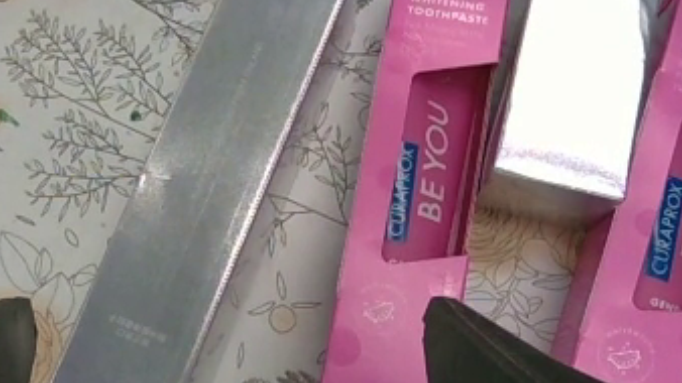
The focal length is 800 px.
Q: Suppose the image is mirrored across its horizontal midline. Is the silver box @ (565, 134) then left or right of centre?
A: right
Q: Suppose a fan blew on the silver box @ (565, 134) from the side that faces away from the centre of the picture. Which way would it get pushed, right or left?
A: left
